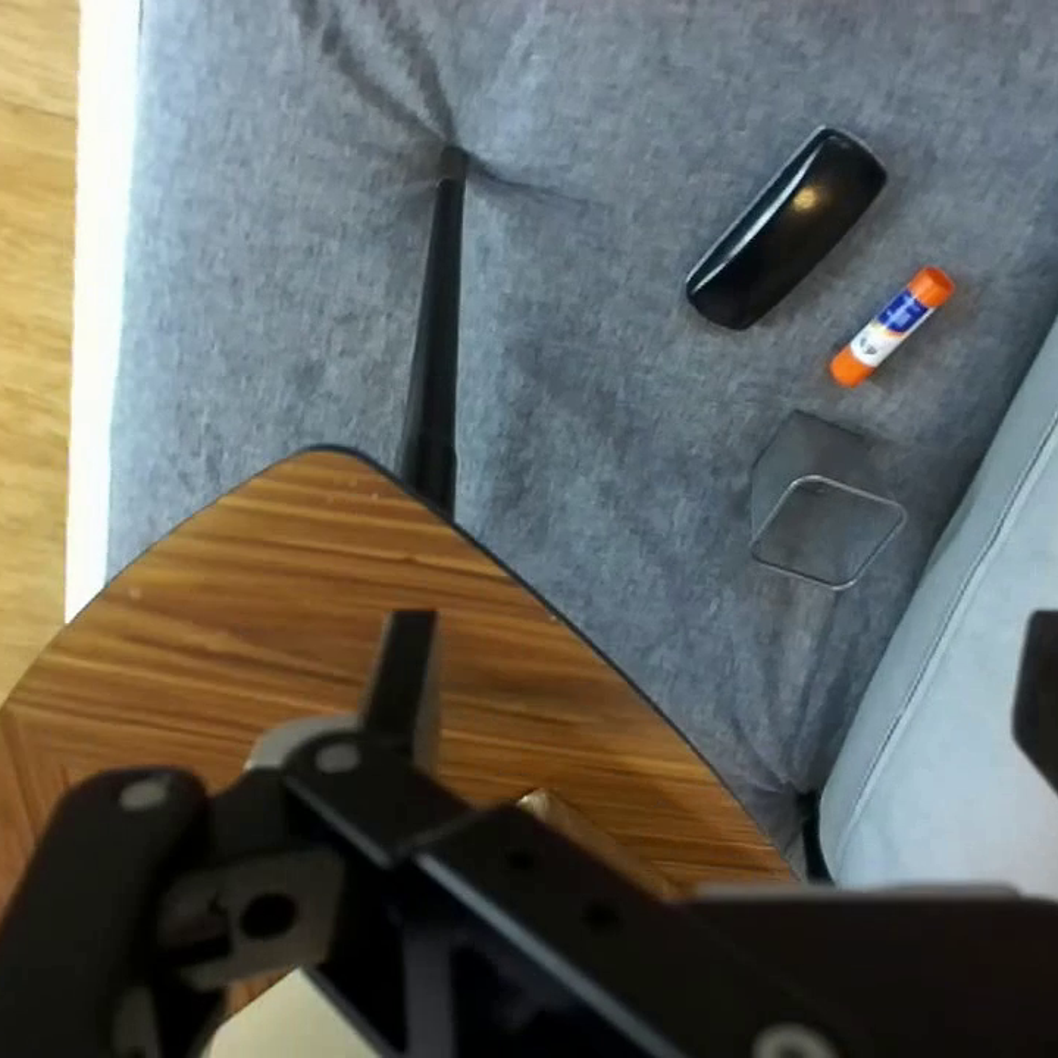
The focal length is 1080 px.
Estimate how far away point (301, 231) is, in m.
0.785
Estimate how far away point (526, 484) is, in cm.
89.2
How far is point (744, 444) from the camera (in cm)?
87.8
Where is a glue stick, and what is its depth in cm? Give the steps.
Pixel: (904, 313)
Opposite edges: (837, 381), (945, 273)
Span in pixels = sqrt((945 - 837)^2 + (381 - 273)^2) = 153 px
True span ≈ 10.6 cm
Distance = focal length * true span / span in pixels = 1080 * 10.6 / 153 = 74.8 cm
